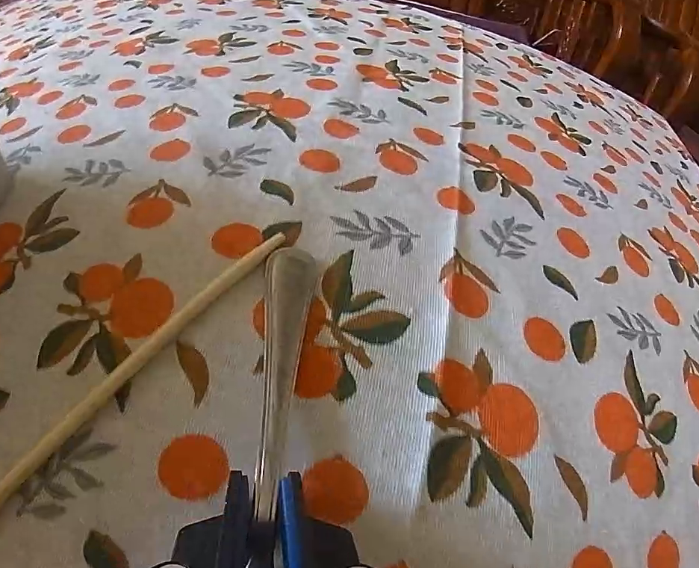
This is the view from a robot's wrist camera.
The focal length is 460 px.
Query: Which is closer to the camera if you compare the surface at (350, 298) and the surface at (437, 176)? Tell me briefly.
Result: The closer one is the surface at (350, 298).
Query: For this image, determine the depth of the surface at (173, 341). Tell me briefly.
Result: Close to 14.7 cm.
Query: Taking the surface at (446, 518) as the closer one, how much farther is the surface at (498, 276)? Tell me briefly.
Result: The surface at (498, 276) is 7.3 cm farther back.
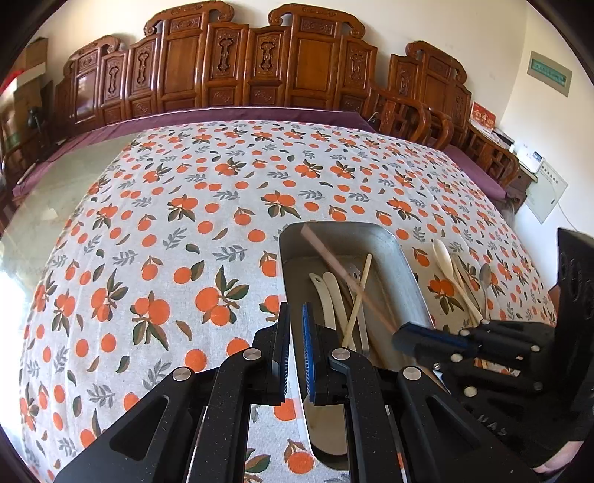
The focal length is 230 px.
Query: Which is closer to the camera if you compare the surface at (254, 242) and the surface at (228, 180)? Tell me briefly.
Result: The closer one is the surface at (254, 242).
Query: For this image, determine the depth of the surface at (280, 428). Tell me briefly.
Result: Close to 14.5 cm.
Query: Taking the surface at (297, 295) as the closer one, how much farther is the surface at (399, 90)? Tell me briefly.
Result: The surface at (399, 90) is 77.7 cm farther back.
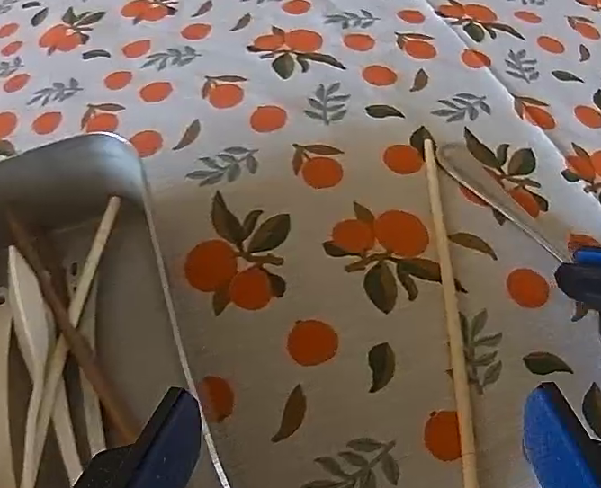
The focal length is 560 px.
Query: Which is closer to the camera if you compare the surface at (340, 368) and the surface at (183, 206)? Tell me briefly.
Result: The closer one is the surface at (340, 368).
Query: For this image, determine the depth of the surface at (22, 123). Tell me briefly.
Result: Close to 31.4 cm.
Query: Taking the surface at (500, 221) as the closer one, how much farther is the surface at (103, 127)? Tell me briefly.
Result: The surface at (103, 127) is 4.7 cm farther back.
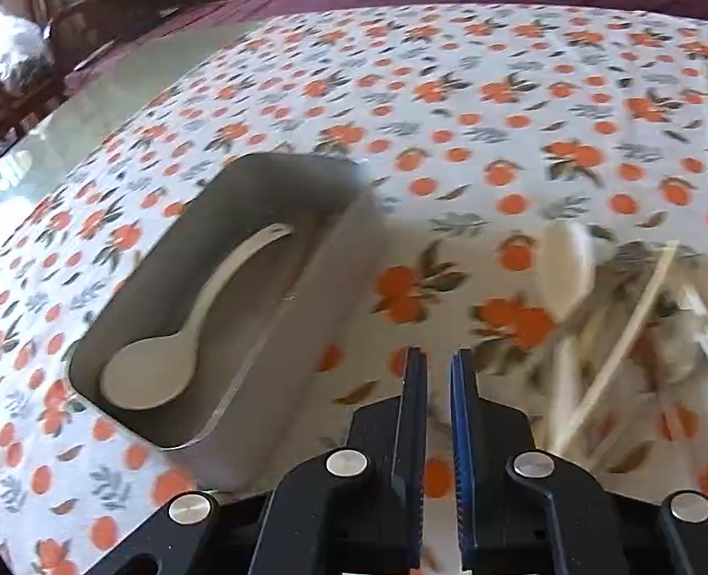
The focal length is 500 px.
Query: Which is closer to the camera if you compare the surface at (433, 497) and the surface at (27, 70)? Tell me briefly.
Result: The closer one is the surface at (433, 497).
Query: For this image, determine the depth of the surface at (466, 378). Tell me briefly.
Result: Close to 10.8 cm.
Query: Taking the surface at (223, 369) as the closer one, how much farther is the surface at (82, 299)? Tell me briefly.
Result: The surface at (82, 299) is 9.0 cm farther back.
